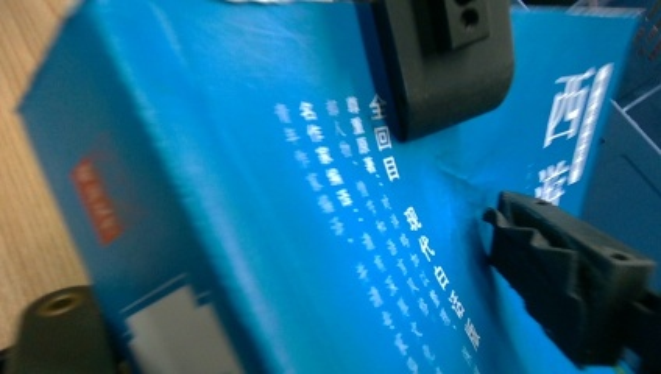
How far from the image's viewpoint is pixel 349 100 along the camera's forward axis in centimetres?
6.2

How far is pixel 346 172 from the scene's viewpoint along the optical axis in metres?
0.062

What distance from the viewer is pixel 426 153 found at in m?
0.080

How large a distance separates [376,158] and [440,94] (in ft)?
0.061

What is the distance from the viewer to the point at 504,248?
0.081m

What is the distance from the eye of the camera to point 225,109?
0.047 m

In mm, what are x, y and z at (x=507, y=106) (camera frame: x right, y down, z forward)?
(54, -24, 102)

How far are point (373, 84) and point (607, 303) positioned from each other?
0.060 m

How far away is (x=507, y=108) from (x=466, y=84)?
0.042m

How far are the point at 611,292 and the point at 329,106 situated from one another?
0.203 feet

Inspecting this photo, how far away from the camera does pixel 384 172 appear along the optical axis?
69 millimetres

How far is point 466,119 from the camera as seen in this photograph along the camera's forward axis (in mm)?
77

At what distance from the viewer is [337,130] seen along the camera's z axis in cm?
6.0

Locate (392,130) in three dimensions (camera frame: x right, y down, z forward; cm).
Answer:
(1.3, -1.2, 7.0)
